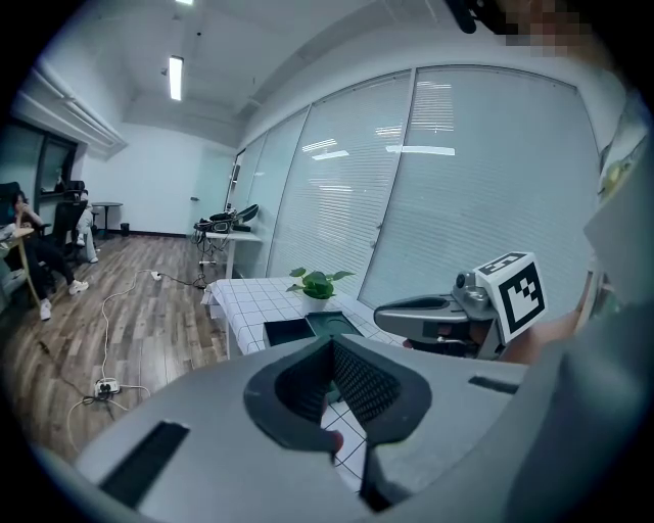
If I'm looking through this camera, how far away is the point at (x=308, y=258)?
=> From the lens, the point at (x=308, y=258) is about 46.5 inches away.
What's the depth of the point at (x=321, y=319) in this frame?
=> The point at (x=321, y=319) sits 18.4 inches from the camera.
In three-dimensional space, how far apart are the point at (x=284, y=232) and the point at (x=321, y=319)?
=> The point at (x=321, y=319) lies at a distance from the point at (x=284, y=232) of about 44.1 inches.
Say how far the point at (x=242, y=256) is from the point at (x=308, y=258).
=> The Euclidean distance from the point at (x=242, y=256) to the point at (x=308, y=258) measures 60.9 inches.
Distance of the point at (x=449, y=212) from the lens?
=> The z-distance from the camera to the point at (x=449, y=212) is 22.5 inches.
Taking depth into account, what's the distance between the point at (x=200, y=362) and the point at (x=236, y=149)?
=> Measured point to point, the point at (x=200, y=362) and the point at (x=236, y=149) are 176.3 inches apart.
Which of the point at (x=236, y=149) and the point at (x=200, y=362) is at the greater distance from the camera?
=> Of the point at (x=236, y=149) and the point at (x=200, y=362), the more remote from the camera is the point at (x=236, y=149).
